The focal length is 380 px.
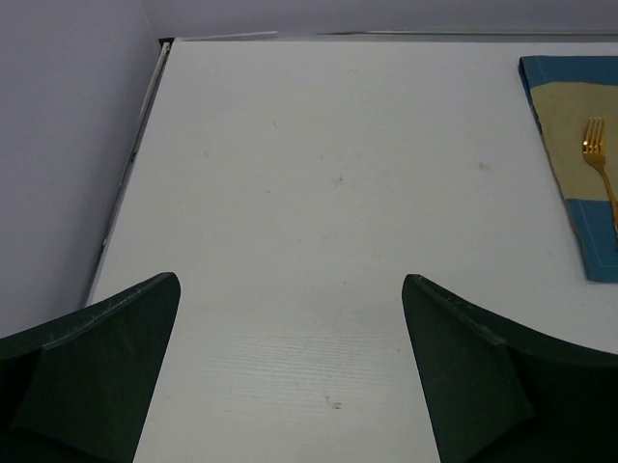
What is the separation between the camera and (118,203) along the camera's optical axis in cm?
50.7

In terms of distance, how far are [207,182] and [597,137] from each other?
52.4 cm

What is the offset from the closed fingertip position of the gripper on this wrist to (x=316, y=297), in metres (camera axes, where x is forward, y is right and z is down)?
(0.276, 0.018, 0.051)

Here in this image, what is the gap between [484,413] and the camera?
3.25 inches

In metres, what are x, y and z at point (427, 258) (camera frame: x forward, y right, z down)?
(0.440, 0.142, 0.025)

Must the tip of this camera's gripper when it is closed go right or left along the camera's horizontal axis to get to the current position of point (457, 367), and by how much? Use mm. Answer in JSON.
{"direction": "right", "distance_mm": 45}

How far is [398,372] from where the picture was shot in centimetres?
38.4

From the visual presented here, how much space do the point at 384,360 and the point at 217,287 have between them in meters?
0.201

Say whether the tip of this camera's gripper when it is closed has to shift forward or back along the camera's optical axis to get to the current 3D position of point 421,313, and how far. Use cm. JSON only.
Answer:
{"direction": "back", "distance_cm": 2.3}

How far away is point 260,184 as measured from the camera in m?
0.498

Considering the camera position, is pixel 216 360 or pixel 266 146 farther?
pixel 266 146

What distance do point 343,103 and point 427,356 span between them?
0.497 m

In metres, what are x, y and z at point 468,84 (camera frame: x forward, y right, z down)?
(0.563, 0.246, -0.230)

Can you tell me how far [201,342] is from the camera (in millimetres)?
408

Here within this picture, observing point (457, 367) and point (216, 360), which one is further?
point (216, 360)

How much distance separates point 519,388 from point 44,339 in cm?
9.7

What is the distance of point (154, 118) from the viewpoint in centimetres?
56.3

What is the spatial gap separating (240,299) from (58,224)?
0.229 m

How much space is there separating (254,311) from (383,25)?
1.714 ft

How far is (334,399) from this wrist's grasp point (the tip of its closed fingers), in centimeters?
27.1

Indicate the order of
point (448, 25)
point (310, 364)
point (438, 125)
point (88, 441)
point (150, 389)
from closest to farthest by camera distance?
point (88, 441)
point (150, 389)
point (310, 364)
point (438, 125)
point (448, 25)

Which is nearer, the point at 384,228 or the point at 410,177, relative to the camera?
the point at 384,228

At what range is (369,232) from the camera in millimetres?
459

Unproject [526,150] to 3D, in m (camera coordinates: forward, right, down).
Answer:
(0.502, 0.298, -0.117)

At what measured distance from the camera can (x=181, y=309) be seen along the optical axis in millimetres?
426

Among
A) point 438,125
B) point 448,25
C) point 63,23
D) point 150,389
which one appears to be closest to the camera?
point 150,389

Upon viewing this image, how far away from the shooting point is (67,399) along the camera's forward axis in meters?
0.080
